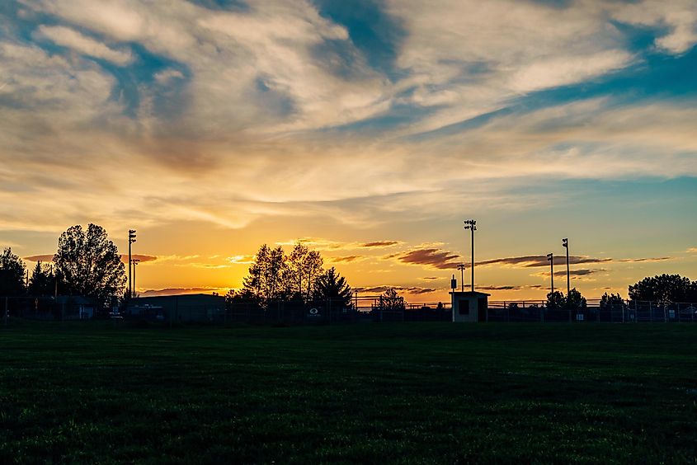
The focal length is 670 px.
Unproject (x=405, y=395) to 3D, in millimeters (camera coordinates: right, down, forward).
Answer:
(1225, 3507, 14508)

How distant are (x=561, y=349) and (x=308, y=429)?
85.8 ft

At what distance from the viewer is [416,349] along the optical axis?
31297mm

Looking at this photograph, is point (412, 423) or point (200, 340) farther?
point (200, 340)

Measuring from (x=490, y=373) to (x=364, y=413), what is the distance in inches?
296

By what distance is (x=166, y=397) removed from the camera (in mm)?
13492

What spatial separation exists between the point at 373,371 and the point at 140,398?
291 inches

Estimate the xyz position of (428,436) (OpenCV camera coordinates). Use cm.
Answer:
(124, 317, 1048)

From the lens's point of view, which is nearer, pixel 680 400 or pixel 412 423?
pixel 412 423

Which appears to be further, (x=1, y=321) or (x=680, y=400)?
(x=1, y=321)

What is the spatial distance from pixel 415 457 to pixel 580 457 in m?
2.28

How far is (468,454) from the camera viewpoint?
9438 millimetres

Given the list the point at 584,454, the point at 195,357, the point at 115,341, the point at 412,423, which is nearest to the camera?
the point at 584,454

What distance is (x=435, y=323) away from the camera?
67.0 metres

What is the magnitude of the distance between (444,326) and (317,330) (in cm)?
1127

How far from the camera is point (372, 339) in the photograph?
159 ft

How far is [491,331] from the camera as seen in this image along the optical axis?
5234 centimetres

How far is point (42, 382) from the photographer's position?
1525 centimetres

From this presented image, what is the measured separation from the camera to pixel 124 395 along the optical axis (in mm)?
13672

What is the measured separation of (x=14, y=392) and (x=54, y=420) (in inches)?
118

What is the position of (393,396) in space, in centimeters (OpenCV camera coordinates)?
(95, 349, 1437)

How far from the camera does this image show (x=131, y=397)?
13359 mm

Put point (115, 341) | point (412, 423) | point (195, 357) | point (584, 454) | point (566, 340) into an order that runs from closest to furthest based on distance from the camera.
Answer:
point (584, 454)
point (412, 423)
point (195, 357)
point (115, 341)
point (566, 340)
